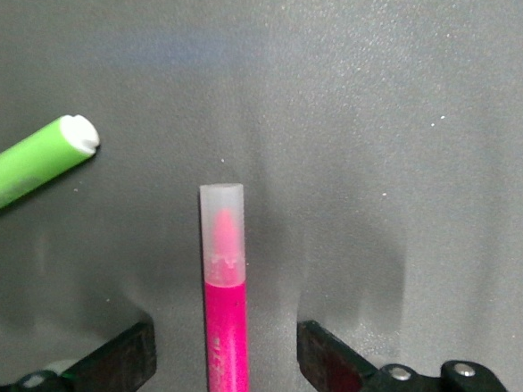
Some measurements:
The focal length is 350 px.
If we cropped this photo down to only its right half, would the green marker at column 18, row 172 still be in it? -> no
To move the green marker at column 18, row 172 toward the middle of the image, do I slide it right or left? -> right
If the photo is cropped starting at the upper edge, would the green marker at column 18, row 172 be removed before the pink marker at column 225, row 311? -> yes
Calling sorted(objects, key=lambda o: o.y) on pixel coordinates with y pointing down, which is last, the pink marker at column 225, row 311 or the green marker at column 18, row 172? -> the pink marker
